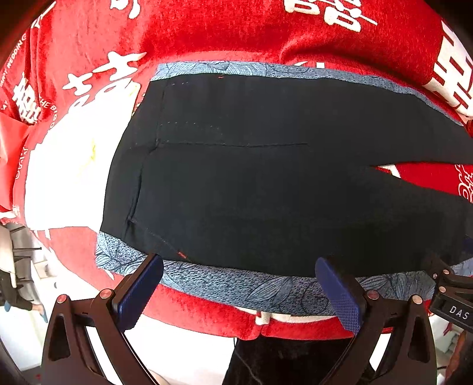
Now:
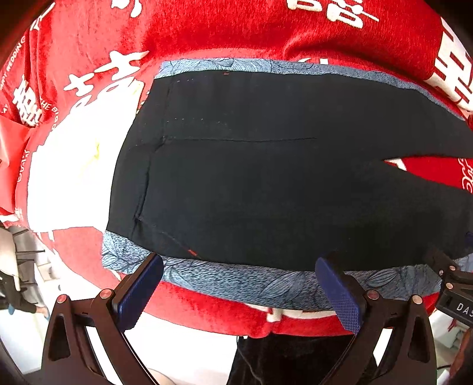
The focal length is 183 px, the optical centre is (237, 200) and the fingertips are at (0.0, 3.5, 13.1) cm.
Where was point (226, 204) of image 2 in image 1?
[218, 208]
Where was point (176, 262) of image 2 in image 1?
[166, 264]
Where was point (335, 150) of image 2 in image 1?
[329, 155]
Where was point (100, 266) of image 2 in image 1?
[94, 266]
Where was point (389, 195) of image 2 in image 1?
[385, 201]
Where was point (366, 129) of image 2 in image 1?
[361, 134]
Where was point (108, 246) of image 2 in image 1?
[102, 246]
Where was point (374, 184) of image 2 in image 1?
[370, 189]
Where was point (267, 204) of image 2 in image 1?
[260, 209]
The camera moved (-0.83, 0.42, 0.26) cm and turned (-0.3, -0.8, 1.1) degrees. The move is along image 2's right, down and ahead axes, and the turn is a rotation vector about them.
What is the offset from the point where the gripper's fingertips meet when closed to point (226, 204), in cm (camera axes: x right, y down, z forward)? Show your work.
In image 1: (218, 208)
Lens distortion: small
Corrected for the turn = (218, 208) rotated by (0.3, 0.8, -1.1) degrees = (221, 207)
Disparity in x = 221 - 226 = -5 px, too small to triangulate
Depth by eye: about 19.1 cm
Right of the camera = (x - centre x) * depth / focal length = (226 - 237) * 19.1 / 183 = -1.1 cm
Down from the camera = (y - centre y) * depth / focal length = (204 - 200) * 19.1 / 183 = 0.4 cm
From the fingertips = (right, down, depth) - fingertips = (-1.1, 0.4, 19.1) - (0.0, 3.5, 13.1) = (-1.1, -3.1, 6.0) cm
Between the fingers? no
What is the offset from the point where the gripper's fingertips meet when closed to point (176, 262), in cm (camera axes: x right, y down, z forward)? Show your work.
In image 1: (166, 264)
Lens distortion: too large to triangulate
Depth by eye: about 18.1 cm
Right of the camera: about -6.6 cm
Down from the camera: about 6.6 cm
From the fingertips = (right, down, depth) - fingertips = (-6.6, 6.6, 18.1) - (0.0, 3.5, 13.1) = (-6.6, 3.1, 5.0) cm
Between the fingers? no
